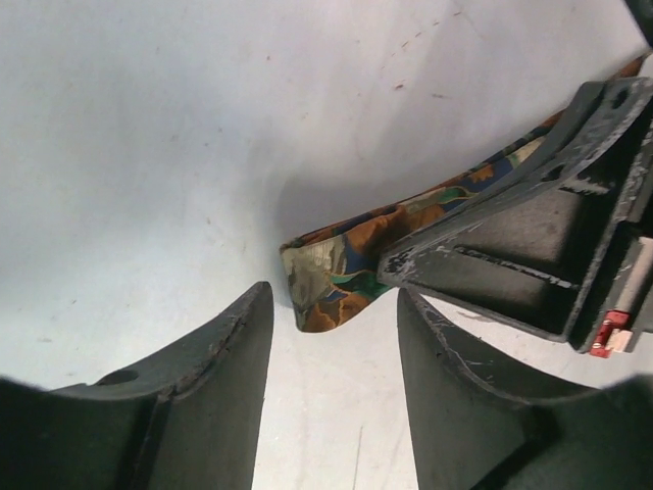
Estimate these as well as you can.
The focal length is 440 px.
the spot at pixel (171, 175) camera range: 6.6 inches
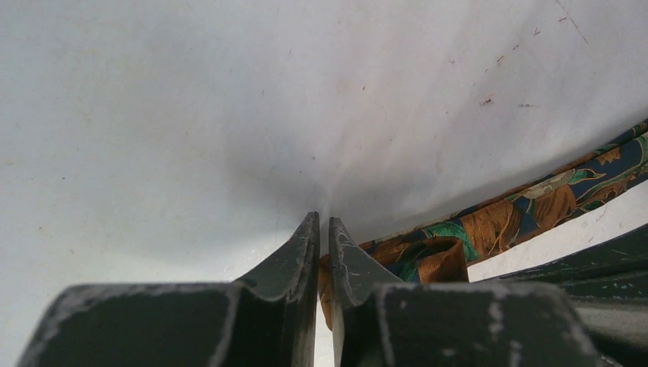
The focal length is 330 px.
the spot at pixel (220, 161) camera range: 5.1 inches
